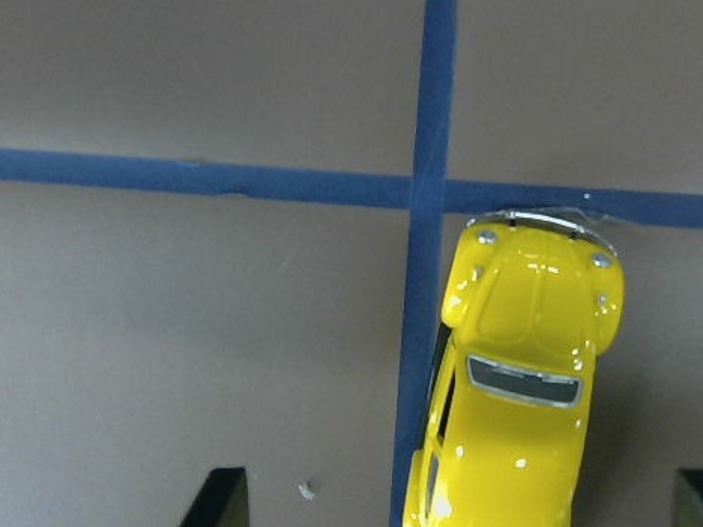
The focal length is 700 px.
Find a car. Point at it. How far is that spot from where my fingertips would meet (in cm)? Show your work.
Where the fingertips would meet: pixel (456, 485), depth ≈ 16.0 cm
Car: pixel (534, 301), depth ≈ 17.9 cm
Forward = object depth - fingertip depth = 17.9 - 16.0 = 1.9 cm
Right of the fingertips ≈ 2.1 cm
Down from the fingertips ≈ -4.1 cm
Straight-line distance = sqrt(forward^2 + right^2 + down^2) = sqrt(1.9^2 + 2.1^2 + (-4.1)^2) = 5.0 cm
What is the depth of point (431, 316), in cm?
21.1
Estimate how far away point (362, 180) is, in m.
0.210
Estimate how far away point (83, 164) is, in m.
0.217
